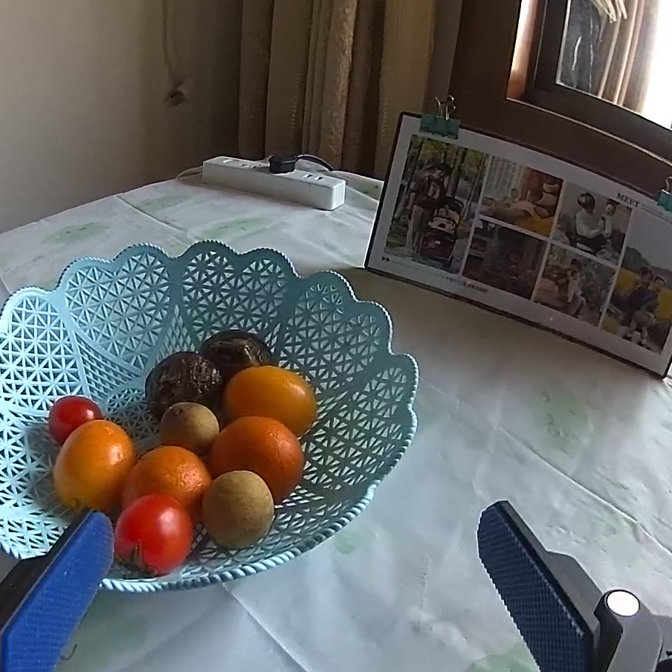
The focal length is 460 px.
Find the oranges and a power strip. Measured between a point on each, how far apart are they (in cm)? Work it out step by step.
Oranges: at (259, 457), depth ≈ 17.9 cm
Power strip: at (274, 182), depth ≈ 50.9 cm
Gap across the image ≈ 26.5 cm
Depth gap = 50.9 - 17.9 = 33.0 cm
Distance = √(gap across the image² + depth gap²) = √(26.5² + 33.0²) = 42.3 cm
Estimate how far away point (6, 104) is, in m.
0.532
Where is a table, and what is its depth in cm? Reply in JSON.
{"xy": [635, 483], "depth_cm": 22.2}
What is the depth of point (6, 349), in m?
0.211
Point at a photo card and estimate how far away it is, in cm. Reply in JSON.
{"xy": [538, 245], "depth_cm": 32.7}
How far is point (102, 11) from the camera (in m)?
0.543
